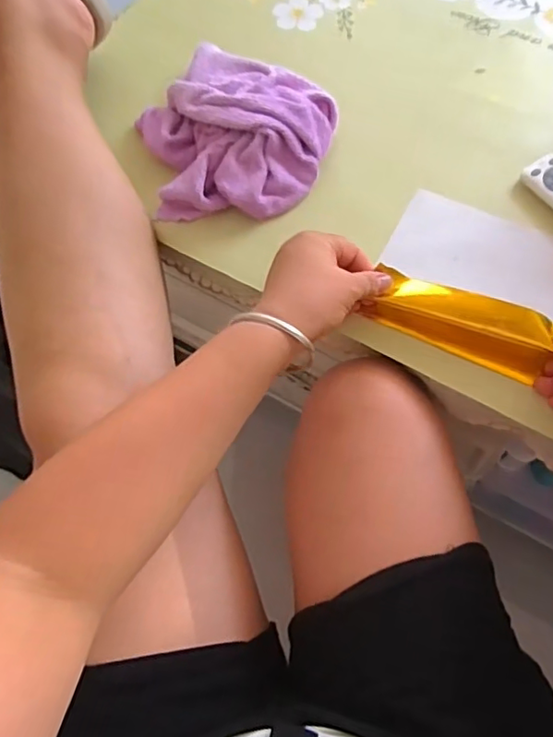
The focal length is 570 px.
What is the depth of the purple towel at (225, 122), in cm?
54.0
